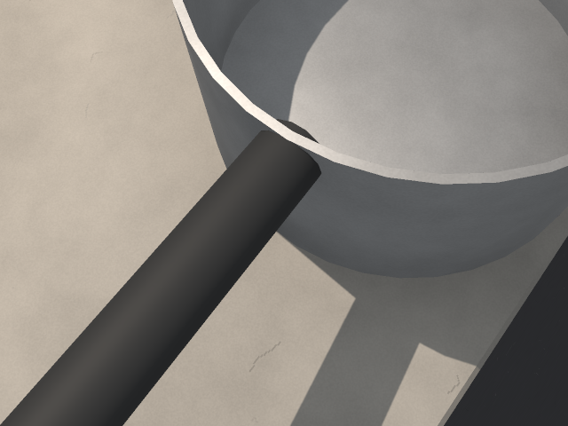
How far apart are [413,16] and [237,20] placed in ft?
0.259

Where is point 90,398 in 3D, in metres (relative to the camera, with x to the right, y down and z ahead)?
(-0.043, 0.041, 0.159)

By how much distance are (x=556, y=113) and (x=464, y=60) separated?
4.5 centimetres

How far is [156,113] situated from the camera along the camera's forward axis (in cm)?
31.2

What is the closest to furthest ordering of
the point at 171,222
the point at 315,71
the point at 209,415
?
the point at 209,415 < the point at 171,222 < the point at 315,71

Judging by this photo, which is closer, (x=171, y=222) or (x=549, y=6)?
(x=171, y=222)

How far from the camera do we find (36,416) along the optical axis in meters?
0.155

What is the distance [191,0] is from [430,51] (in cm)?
11.8

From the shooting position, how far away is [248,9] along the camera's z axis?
324mm

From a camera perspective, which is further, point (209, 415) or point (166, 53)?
point (166, 53)

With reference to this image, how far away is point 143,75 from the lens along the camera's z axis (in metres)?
0.319

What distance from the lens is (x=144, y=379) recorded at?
6.56 inches

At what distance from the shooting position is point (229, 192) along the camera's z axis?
0.618 feet

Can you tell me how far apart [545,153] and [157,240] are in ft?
0.534

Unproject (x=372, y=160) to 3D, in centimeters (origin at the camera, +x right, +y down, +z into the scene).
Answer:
(3.6, -2.2, 29.6)

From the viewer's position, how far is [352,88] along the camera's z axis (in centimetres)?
30.9

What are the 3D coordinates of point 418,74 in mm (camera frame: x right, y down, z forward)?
(58, -60, 311)

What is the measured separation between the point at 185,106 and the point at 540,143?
15.1cm

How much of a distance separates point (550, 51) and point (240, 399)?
19.8 centimetres

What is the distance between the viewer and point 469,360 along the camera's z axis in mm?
268

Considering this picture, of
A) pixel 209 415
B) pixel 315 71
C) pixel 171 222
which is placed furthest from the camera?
pixel 315 71

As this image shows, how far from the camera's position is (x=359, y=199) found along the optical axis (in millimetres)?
213
